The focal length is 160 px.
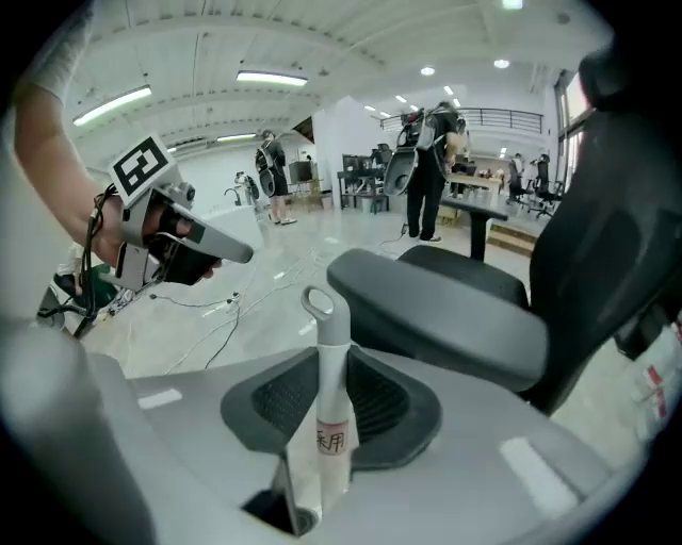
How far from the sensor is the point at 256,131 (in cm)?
379.3

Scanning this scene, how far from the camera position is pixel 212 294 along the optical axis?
1.277 metres

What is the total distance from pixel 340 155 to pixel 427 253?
4.143m

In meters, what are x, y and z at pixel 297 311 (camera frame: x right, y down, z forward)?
(-0.259, 0.282, 1.036)

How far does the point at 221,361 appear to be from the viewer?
0.721 meters

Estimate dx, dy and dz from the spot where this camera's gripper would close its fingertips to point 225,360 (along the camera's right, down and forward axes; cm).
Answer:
(-62.0, 46.2, 62.2)

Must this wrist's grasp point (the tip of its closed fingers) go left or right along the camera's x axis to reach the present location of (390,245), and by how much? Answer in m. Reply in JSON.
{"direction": "right", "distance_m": 0.608}

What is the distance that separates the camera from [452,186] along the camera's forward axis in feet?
8.853

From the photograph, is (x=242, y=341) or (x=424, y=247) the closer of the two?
(x=424, y=247)

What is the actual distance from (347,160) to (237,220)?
131.06 inches

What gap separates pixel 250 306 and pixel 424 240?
1.843 meters

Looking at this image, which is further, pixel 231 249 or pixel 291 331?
pixel 291 331

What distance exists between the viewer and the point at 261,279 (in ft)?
4.651

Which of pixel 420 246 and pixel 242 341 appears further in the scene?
pixel 242 341

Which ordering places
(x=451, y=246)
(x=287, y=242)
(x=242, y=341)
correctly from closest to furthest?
(x=242, y=341) < (x=451, y=246) < (x=287, y=242)

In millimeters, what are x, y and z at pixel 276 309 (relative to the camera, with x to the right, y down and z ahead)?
(-422, 283, 1072)

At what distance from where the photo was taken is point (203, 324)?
96.0 cm

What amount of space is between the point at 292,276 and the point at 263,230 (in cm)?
201.2

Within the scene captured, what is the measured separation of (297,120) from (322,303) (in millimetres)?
5525

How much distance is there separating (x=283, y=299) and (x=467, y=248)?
1951 millimetres

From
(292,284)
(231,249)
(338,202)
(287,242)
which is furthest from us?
(338,202)

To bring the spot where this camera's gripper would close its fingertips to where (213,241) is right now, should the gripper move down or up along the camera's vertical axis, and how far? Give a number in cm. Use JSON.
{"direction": "up", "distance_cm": 8.3}

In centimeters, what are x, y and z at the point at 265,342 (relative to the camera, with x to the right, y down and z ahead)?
(-40.9, 42.4, 84.0)

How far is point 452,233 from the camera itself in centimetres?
189.1

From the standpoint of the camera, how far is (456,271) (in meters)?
0.456

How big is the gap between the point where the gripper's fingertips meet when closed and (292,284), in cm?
125.3

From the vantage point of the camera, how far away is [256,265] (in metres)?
1.680
